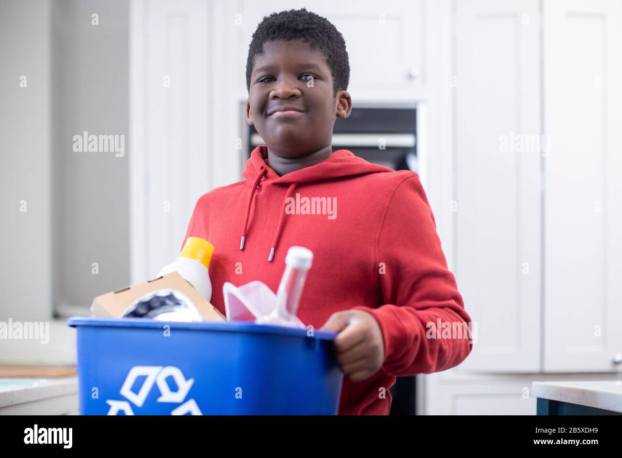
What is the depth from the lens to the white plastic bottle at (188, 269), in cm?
83.5
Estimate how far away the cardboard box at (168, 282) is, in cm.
73.8
